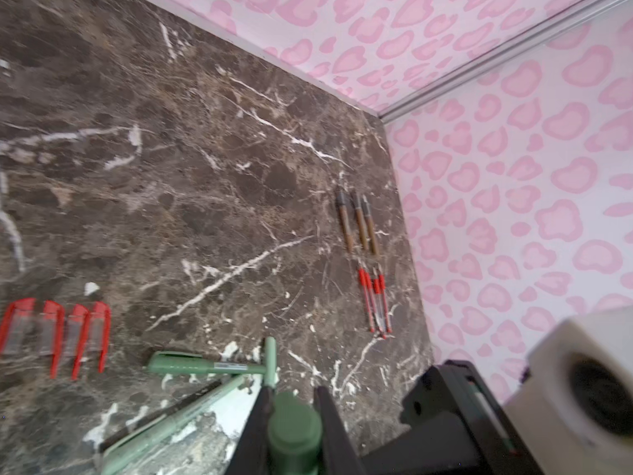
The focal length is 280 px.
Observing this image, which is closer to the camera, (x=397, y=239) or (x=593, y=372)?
(x=593, y=372)

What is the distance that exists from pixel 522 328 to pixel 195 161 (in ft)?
2.69

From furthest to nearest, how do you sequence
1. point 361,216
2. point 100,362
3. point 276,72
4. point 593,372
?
point 361,216
point 276,72
point 100,362
point 593,372

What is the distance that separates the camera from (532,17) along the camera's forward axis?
0.62 metres

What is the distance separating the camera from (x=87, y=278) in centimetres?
21.4

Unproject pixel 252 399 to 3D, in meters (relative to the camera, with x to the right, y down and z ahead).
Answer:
(-0.076, 0.176, 0.316)

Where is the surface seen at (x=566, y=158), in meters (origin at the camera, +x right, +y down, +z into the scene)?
(0.534, -0.159, 0.658)

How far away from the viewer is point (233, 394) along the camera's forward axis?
0.30m

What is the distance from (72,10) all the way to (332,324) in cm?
46.7

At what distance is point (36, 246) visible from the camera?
193 mm

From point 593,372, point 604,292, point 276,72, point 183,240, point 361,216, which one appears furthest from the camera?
point 604,292

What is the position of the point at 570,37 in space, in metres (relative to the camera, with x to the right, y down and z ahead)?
(0.519, -0.385, 0.634)

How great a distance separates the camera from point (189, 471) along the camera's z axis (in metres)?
0.25

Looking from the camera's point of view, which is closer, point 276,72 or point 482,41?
point 276,72

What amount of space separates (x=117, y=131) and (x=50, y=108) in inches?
1.96

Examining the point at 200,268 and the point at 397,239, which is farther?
the point at 397,239

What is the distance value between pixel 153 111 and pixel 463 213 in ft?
2.46

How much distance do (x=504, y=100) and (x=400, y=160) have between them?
0.852 ft

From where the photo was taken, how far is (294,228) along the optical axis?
0.43 metres

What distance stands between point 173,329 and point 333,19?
49.2 centimetres

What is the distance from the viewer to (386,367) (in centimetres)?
57.5

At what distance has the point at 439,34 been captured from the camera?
0.58 meters

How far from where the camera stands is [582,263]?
662 millimetres
